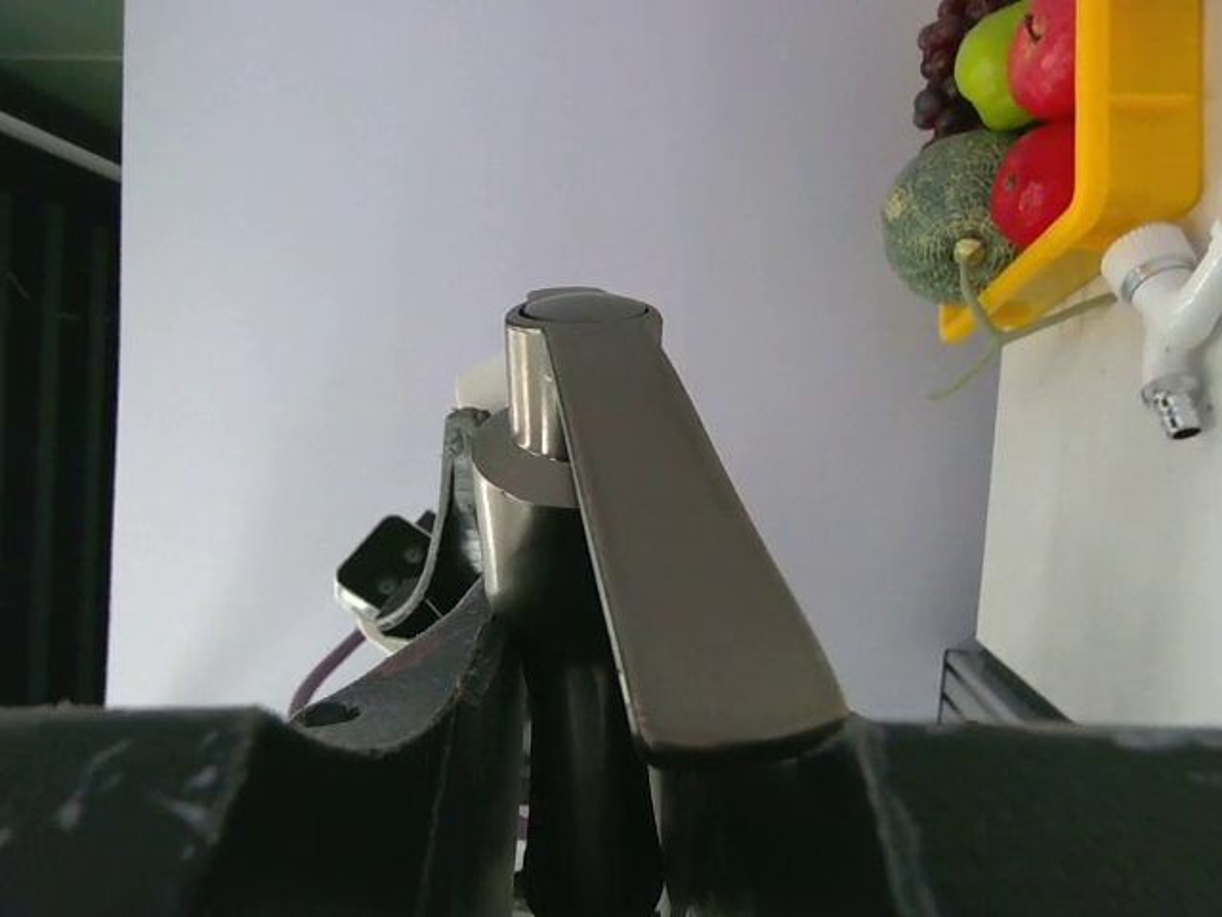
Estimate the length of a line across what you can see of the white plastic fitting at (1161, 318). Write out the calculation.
True size ~ 10.1 cm
Edges: (1161, 224), (1161, 425)
Size in pixels = 425 - 224 = 201 px
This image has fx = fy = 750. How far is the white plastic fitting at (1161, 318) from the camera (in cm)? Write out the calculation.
Distance from the camera = focal length * true size / size in pixels = 750 * 10.1 / 201 = 37.7 cm
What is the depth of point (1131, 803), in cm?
3.2
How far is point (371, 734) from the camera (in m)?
0.064
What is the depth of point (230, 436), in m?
0.812
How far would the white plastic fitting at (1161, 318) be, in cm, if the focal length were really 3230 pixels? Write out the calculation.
Distance from the camera = focal length * true size / size in pixels = 3230 * 10.1 / 201 = 162.3 cm
